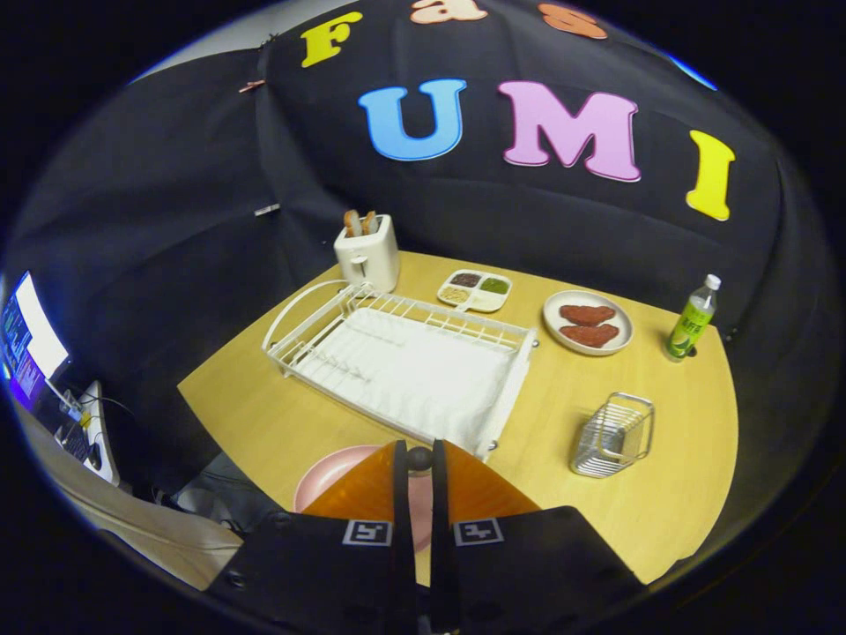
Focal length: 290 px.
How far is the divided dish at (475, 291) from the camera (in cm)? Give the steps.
Physical span ≈ 16.1 cm
Edges: (439, 287), (509, 294)
Apparent span = √((509 - 439)² + (294 - 287)²) = 70 px
Distance = focal length · physical span / apparent span = 290 · 16.1 / 70 = 66.7 cm
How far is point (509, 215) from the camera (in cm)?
68.9
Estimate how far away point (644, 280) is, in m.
0.621
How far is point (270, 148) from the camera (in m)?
0.739
